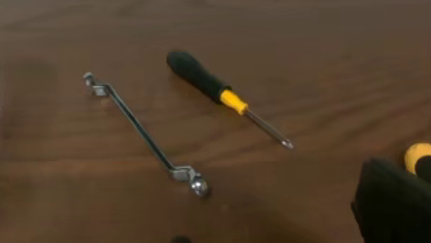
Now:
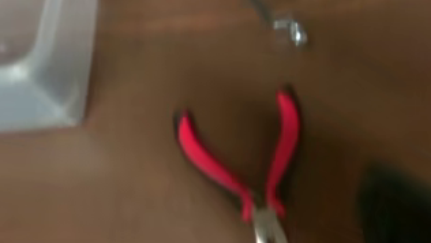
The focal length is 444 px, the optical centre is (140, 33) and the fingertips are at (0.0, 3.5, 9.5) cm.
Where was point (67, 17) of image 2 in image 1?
out of view
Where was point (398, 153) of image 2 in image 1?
out of view
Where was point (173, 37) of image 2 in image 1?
[67, 181]
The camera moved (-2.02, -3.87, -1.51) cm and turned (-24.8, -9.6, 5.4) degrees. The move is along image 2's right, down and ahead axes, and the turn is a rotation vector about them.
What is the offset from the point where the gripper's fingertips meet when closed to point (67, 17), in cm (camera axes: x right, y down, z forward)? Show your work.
Match in image 1: out of view, so can't triangulate
Depth by eye ≈ 30.3 cm
Right of the camera = (x - centre x) × depth / focal length = (67 - 140) × 30.3 / 444 = -5.0 cm
Down from the camera = (y - centre y) × depth / focal length = (17 - 33) × 30.3 / 444 = -1.1 cm
Offset = (right, down, depth) - fingertips = (-5.0, -1.1, 30.3) - (0.0, 3.5, 9.5) = (-5.0, -4.6, 20.8) cm
Would closing now pinch that exact spot? no
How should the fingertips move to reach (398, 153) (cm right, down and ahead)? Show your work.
Match in image 1: out of view, so can't triangulate
Depth by eye ≈ 26.2 cm
Right of the camera ≈ 15.4 cm
Down from the camera ≈ 7.2 cm
Offset = (right, down, depth) - fingertips = (15.4, 7.2, 26.2) - (0.0, 3.5, 9.5) = (15.4, 3.7, 16.7) cm
Would closing now pinch that exact spot? no
